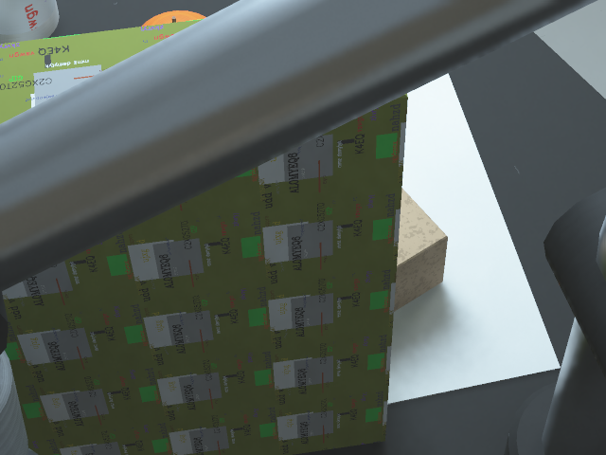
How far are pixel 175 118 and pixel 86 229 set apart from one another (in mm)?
47

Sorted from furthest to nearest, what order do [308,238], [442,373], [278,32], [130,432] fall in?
[442,373] > [130,432] > [308,238] > [278,32]

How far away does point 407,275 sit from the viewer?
0.77 metres

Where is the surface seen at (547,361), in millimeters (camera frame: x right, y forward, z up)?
(141, 776, -77)

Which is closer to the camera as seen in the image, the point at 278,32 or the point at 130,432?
the point at 278,32

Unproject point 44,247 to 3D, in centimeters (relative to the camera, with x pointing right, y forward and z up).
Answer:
(-8.0, 41.6, -0.6)

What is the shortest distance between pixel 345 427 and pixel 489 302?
131 millimetres

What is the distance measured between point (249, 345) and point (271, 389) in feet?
0.15

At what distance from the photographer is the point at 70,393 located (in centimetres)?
65.4

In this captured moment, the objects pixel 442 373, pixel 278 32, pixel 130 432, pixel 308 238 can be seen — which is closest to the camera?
pixel 278 32

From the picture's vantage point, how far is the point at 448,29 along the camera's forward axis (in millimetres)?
385

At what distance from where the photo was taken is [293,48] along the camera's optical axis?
1.276ft

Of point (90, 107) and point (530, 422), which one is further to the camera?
point (530, 422)

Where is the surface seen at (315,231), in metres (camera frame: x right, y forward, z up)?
(0.005, 0.575, -0.002)

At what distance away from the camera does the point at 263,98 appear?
393 mm

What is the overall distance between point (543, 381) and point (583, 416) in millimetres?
127

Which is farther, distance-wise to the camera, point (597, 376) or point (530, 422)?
point (530, 422)

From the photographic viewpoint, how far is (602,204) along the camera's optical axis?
0.57 meters

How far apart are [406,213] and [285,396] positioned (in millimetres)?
148

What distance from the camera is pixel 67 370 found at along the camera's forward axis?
25.04 inches

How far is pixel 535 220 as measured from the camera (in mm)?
836

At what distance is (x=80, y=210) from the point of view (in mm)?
408

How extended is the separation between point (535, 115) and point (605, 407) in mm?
303
